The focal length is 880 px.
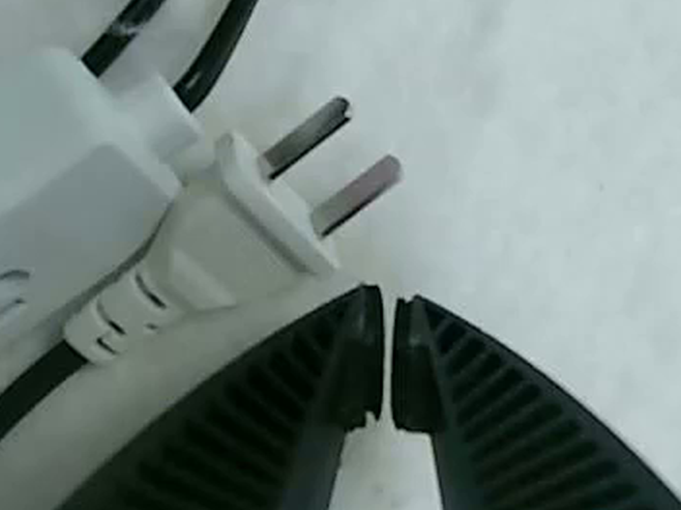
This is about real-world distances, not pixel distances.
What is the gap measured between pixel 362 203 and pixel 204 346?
0.108ft

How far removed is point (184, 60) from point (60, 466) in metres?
0.065

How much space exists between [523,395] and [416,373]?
0.054 ft

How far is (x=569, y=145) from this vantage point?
137mm

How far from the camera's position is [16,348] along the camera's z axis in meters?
0.139

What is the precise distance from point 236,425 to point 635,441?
6.6 cm

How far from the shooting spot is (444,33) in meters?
0.138

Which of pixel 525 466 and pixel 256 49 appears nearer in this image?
pixel 525 466

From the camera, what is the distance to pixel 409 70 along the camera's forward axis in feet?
0.455

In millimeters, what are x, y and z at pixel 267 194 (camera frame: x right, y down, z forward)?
(-10, -8, 122)

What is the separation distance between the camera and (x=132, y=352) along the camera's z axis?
0.456ft

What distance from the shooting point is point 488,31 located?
0.138 meters

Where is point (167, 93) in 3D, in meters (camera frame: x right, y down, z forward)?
(-0.024, -0.023, 0.124)

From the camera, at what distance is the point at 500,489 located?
0.092 meters

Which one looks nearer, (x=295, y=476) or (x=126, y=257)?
(x=295, y=476)

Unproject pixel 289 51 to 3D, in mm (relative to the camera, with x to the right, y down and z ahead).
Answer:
(-8, -33, 140)

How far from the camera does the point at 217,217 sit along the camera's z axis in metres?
0.122

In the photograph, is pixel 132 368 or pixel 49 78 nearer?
pixel 49 78

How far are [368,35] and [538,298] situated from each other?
5.0 cm

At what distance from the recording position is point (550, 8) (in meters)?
0.138

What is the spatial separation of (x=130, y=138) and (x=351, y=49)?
0.040m
